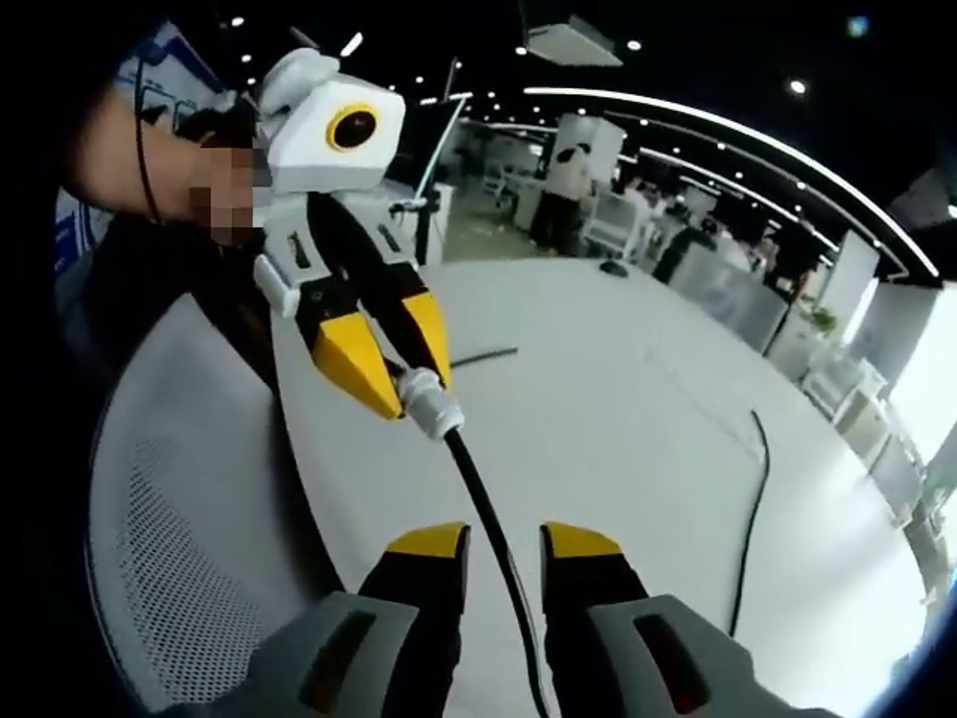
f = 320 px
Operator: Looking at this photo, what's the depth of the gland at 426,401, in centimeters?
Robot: 12.5 centimeters.
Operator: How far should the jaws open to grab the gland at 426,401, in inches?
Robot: 0.7 inches.
